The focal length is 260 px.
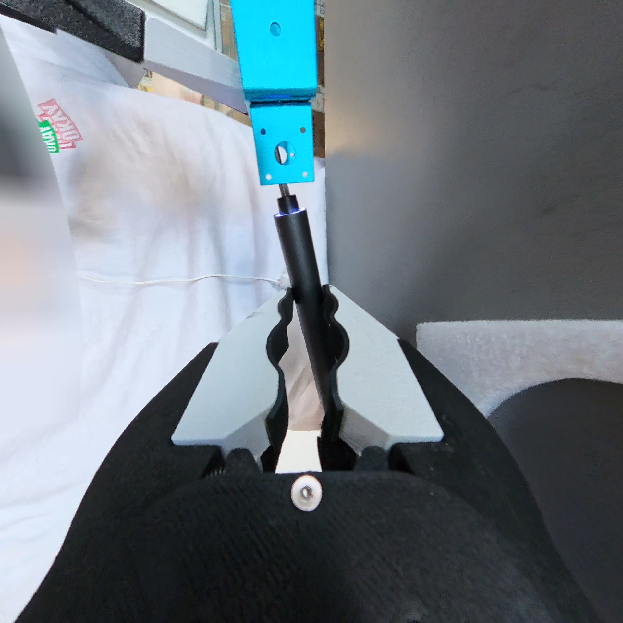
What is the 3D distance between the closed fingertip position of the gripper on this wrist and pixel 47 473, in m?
0.251

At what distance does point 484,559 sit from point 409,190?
0.137 meters

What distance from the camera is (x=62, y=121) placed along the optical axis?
19.0cm

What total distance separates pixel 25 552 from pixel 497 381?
0.393 m

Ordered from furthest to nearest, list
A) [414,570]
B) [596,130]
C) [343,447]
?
[343,447]
[596,130]
[414,570]

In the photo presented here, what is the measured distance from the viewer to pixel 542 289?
0.078 metres

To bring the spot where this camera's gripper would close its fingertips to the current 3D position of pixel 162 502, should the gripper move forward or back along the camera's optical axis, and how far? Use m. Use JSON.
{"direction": "back", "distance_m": 0.104}

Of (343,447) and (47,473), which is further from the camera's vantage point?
(47,473)

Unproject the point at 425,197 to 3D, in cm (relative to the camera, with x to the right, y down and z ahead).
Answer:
(5.3, -5.4, 12.2)

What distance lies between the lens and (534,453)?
0.079 meters

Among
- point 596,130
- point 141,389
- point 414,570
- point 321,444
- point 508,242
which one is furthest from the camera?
point 141,389

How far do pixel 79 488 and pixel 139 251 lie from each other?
0.195 metres

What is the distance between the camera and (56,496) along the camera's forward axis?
8.42 inches

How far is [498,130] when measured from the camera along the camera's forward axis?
0.294 ft

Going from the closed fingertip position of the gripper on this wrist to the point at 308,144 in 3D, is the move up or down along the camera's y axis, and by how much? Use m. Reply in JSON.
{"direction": "up", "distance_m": 0.052}

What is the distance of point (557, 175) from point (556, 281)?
0.099 feet

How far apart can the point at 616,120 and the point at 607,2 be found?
0.098 ft

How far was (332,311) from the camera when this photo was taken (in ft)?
0.381

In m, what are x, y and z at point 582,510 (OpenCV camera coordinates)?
(0.071, 0.052, 0.068)

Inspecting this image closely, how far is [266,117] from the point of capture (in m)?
0.097

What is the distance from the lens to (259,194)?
0.737ft

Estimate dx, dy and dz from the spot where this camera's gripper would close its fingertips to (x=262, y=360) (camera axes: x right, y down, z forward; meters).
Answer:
(-0.015, 0.029, -0.067)

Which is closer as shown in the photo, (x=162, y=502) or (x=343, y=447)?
(x=162, y=502)

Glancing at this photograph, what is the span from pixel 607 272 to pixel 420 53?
13.1cm

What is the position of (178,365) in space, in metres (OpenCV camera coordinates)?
(-0.103, 0.042, 0.204)

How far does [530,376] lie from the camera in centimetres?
7.4
